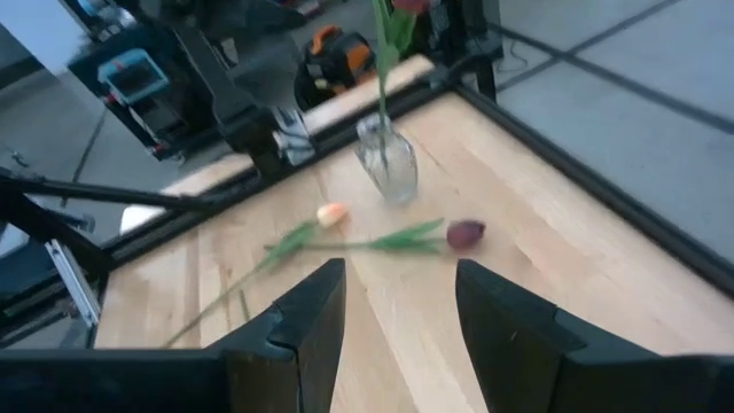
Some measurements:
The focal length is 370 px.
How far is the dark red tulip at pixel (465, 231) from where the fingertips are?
around 35.0 centimetres
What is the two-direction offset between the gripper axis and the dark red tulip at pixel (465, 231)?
10.4 centimetres to the right; 12.5 centimetres down
